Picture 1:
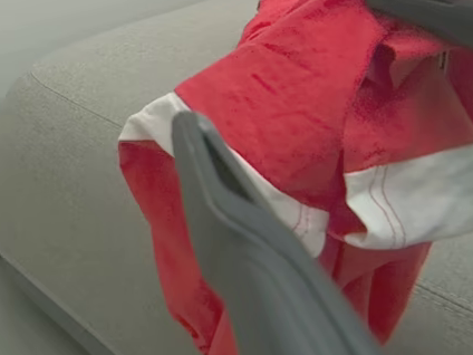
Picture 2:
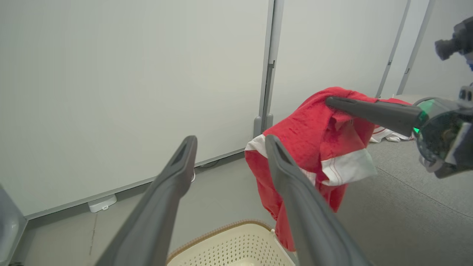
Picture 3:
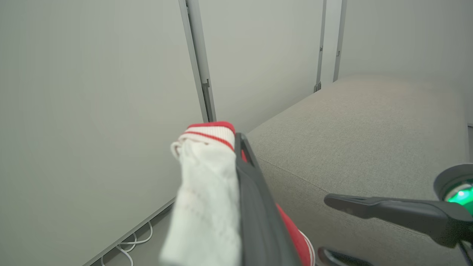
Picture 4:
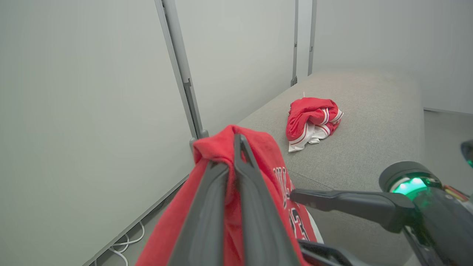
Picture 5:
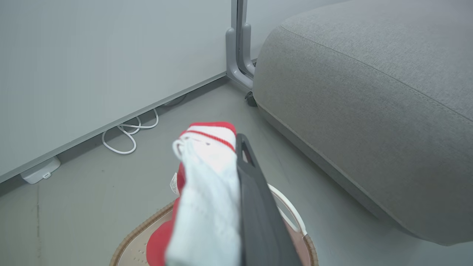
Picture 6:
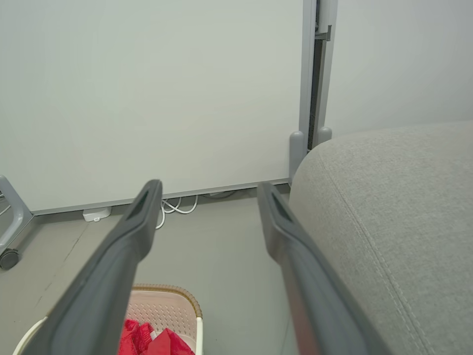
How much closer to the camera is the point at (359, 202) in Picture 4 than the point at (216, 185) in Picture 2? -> 27.0 in
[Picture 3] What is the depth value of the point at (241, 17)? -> 29.9 in
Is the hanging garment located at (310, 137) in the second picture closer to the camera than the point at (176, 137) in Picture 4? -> yes
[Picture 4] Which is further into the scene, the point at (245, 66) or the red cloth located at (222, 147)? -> the point at (245, 66)
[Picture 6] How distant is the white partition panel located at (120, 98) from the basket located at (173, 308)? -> 20.7 in
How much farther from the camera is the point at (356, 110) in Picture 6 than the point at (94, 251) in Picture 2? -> 6.6 in
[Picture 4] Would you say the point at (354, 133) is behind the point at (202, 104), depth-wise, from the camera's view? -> no
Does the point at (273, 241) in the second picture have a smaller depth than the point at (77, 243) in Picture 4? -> yes
